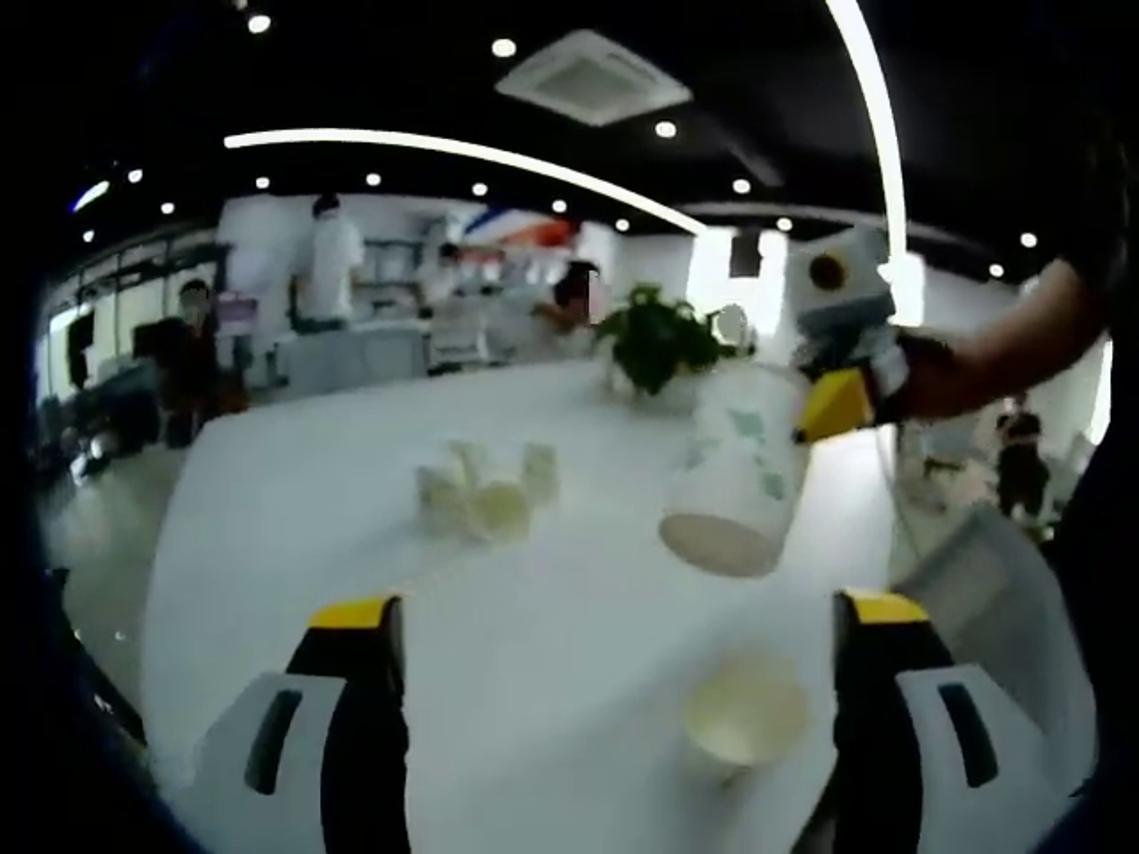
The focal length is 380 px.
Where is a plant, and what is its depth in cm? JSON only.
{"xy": [662, 342], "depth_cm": 79.9}
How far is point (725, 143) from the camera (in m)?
2.84
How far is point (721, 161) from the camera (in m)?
3.26
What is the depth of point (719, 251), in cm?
536.9
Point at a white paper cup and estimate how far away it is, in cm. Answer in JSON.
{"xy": [737, 481], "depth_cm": 13.5}
